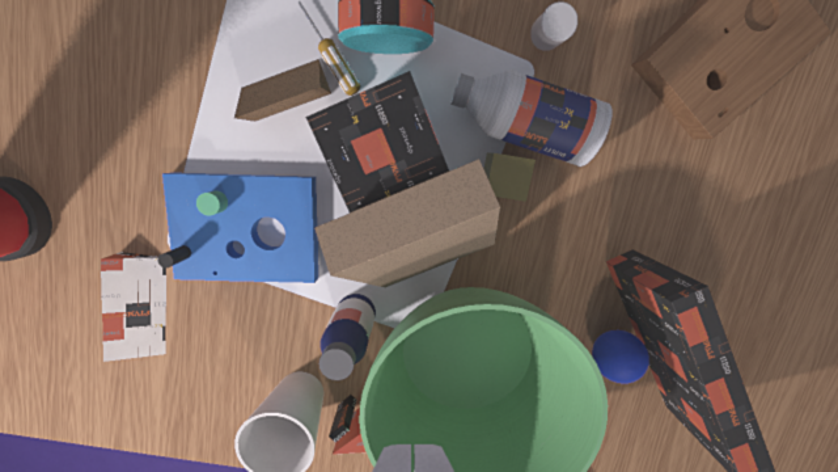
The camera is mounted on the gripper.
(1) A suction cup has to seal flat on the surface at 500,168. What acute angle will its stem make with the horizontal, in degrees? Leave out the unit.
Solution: 90
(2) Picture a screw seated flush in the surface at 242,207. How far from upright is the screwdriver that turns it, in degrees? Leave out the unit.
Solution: 0
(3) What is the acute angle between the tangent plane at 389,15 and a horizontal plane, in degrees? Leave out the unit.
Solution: 8
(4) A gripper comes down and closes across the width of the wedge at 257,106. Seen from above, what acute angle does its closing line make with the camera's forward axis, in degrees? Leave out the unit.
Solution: 19
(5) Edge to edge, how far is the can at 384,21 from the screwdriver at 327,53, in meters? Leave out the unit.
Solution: 0.014
